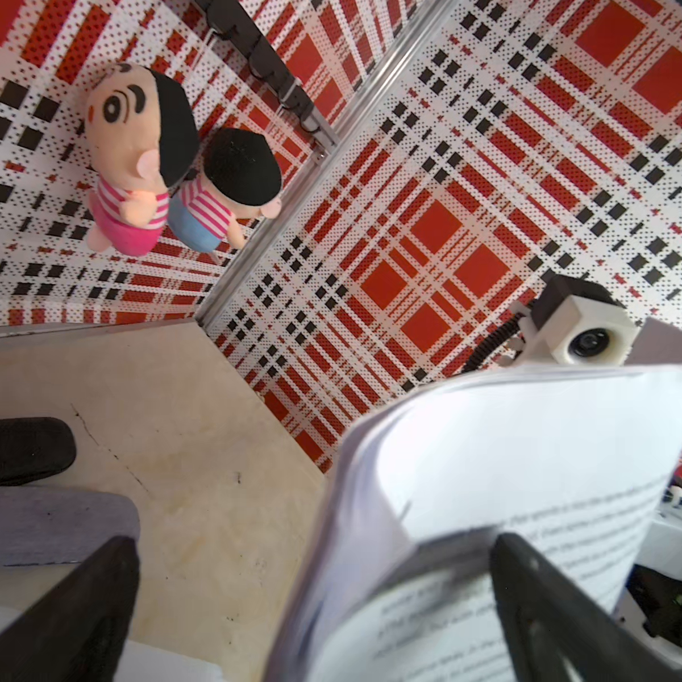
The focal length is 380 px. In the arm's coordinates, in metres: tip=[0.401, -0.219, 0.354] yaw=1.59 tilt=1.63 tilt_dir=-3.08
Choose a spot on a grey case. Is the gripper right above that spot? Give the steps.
Grey case: at (16, 524)
Going straight down, the gripper lands: below the image
Error right in the image ≈ -0.086 m
Error up in the image ≈ 0.180 m
Image right, in the arm's axes = (cos(yaw), sin(yaw)) = (cos(1.59), sin(1.59)) = (-0.019, 1.000)
Image up, in the arm's axes = (-sin(yaw), cos(yaw)) = (-1.000, -0.019)
Move = error right × image right + error up × image up = -0.086 × (-0.019, 1.000) + 0.180 × (-1.000, -0.019) = (-0.178, -0.089) m
Target = tip + move = (0.401, -0.219) + (-0.178, -0.089) = (0.223, -0.308) m
Distance to move = √((-0.178)² + (-0.089)²) = 0.199 m
Lined up (within 0.02 m)? 0.199 ≥ 0.02, so no
